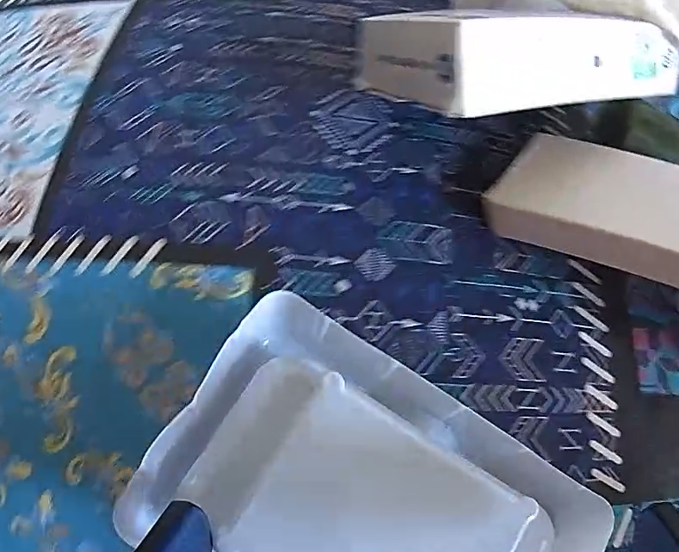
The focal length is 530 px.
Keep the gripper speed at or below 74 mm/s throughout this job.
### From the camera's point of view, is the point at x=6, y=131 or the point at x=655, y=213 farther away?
point at x=6, y=131

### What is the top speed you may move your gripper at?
Your gripper may move at up to 74 mm/s.

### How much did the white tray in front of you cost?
Can't tell from the photo.

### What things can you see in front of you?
Tray, boxes, patterned patchwork fabric

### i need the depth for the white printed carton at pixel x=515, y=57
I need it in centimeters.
16.1

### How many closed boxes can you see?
You can see two closed boxes.

